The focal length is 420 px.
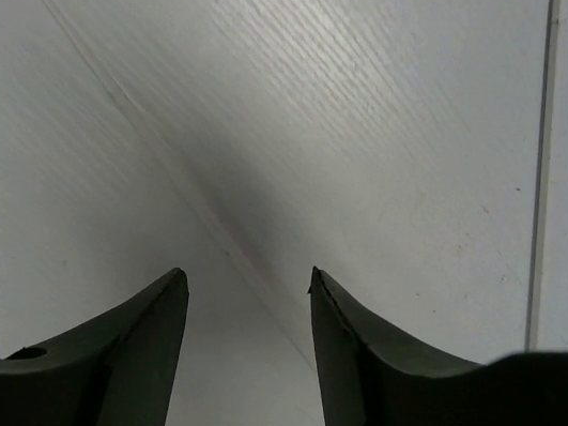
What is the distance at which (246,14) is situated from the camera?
0.172 meters

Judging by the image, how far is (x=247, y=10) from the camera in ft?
0.562

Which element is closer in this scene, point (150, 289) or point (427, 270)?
point (150, 289)

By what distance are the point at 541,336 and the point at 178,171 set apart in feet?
0.696

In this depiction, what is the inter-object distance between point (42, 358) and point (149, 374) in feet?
0.109

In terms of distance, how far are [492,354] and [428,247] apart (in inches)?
3.09

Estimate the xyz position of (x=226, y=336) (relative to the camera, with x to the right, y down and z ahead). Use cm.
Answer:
(-3.0, 6.4, 21.4)

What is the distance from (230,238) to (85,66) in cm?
9.6

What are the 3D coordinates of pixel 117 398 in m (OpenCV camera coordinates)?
(-0.031, 0.035, 0.075)

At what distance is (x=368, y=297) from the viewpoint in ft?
0.703

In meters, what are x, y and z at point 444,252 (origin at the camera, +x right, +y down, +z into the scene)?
(0.080, 0.020, 0.210)

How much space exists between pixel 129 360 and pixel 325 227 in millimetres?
132

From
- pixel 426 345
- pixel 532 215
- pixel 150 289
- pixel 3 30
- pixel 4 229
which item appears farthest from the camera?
pixel 532 215

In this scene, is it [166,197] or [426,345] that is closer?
[426,345]

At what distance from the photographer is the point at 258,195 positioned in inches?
7.63

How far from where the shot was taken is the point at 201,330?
0.212m

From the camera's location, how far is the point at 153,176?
0.187 meters

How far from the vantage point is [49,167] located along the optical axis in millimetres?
182

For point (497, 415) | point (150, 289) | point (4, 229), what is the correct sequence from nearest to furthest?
point (497, 415), point (150, 289), point (4, 229)

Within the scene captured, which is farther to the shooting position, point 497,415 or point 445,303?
point 445,303

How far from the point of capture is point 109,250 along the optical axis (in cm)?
19.5

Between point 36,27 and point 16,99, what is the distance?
0.031 metres

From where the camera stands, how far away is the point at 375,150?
0.193 metres
